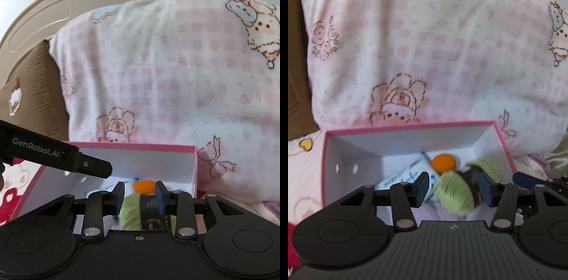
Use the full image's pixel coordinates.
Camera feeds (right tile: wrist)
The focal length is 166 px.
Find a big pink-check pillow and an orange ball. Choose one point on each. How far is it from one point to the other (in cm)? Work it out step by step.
Big pink-check pillow: at (451, 62), depth ≈ 24.6 cm
Orange ball: at (443, 163), depth ≈ 30.1 cm
Gap in the image plane ≈ 16.9 cm
Depth gap = 30.1 - 24.6 = 5.5 cm
Straight-line distance = √(gap in the image plane² + depth gap²) = √(16.9² + 5.5²) = 17.8 cm
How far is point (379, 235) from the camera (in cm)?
5.0
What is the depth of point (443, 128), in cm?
26.8
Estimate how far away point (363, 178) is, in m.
0.273
